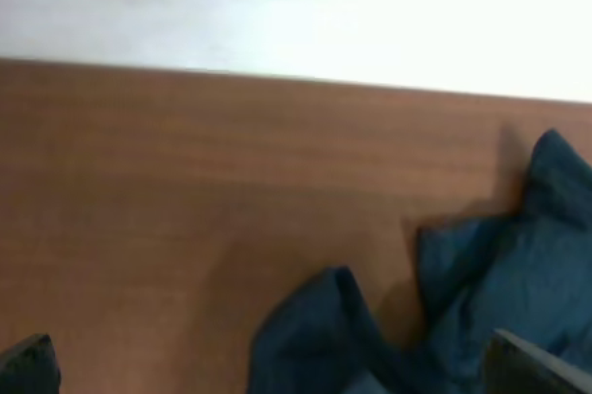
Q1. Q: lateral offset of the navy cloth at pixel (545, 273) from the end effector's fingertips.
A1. That's 10.0 inches to the right.

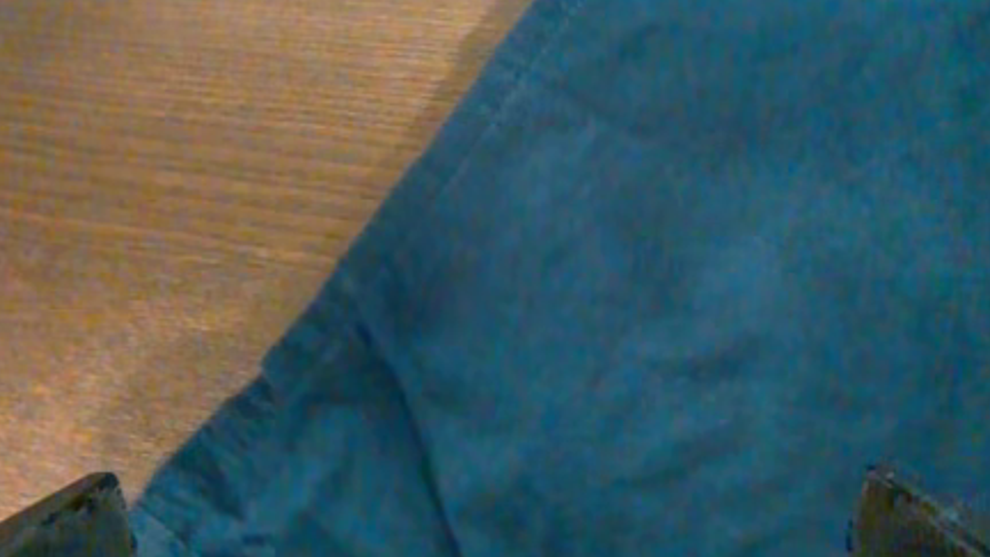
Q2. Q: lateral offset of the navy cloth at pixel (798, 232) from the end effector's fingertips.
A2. That's 3.4 inches to the right.

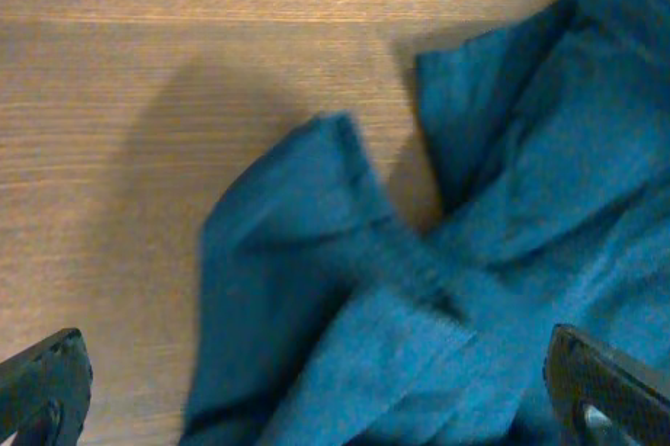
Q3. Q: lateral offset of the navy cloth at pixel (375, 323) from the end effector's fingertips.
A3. That's 1.2 inches to the right.

